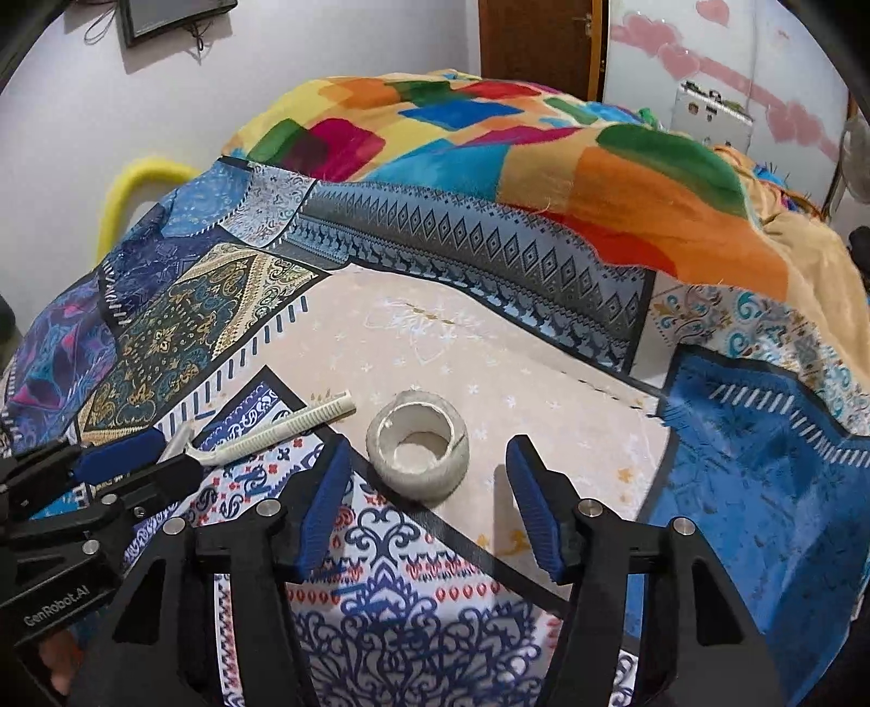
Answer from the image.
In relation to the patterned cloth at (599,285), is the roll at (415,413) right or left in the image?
Left
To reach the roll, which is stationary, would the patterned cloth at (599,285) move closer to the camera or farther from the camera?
Closer
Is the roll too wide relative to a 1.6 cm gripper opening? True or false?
True
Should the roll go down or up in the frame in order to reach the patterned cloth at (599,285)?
Up
